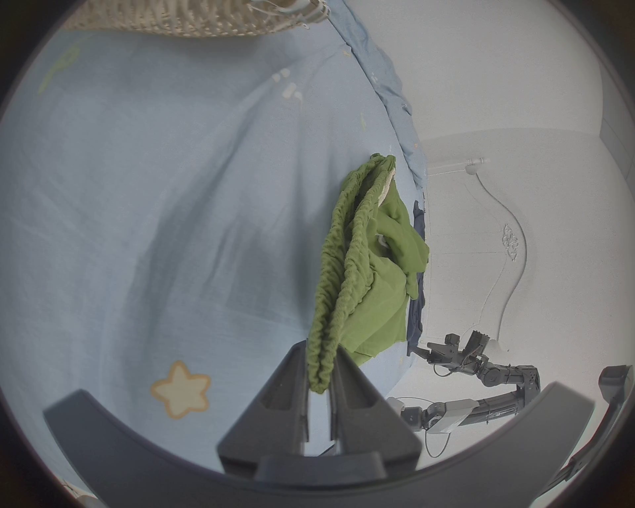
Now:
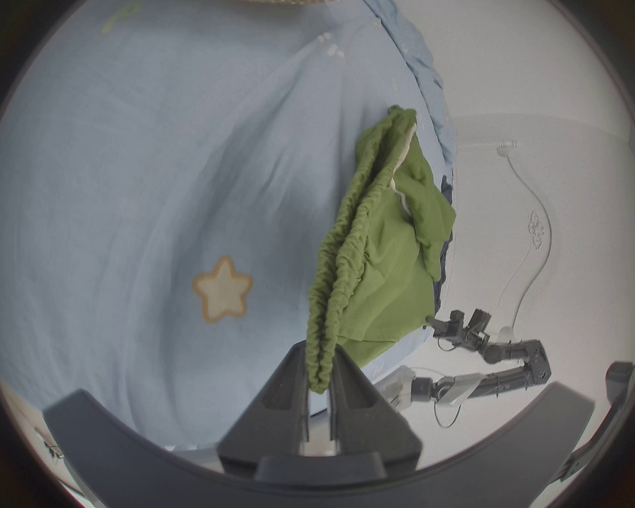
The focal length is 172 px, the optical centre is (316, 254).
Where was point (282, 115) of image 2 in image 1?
[227, 186]
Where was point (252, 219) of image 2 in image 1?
[200, 320]
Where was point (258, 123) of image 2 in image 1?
[195, 203]
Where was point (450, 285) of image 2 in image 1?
[430, 308]
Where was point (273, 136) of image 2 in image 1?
[215, 216]
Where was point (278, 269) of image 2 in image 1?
[236, 362]
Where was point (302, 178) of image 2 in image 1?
[254, 258]
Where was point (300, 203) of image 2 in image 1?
[253, 288]
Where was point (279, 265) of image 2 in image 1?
[237, 357]
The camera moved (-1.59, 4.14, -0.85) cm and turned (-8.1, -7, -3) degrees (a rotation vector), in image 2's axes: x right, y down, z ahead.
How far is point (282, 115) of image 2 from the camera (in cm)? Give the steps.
Same point in image 1: (227, 186)
Lens distortion: too large to triangulate
Estimated depth ~ 9.9 cm
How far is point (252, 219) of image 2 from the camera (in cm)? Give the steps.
Same point in image 1: (200, 320)
Lens distortion: too large to triangulate
Estimated depth ~ 9.8 cm
